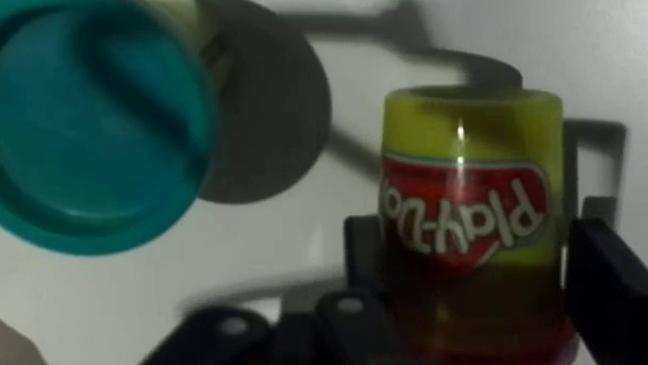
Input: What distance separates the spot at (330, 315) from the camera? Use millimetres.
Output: Its depth is about 123 millimetres.
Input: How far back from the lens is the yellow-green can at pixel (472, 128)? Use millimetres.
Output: Roughly 150 millimetres.
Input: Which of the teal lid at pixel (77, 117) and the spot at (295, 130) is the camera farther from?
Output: The spot at (295, 130) is farther.
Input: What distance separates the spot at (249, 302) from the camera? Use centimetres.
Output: 21.3 centimetres or so.
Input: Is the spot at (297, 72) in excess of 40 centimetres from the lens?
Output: No.
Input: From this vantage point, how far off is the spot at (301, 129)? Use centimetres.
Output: It's about 19.4 centimetres away.
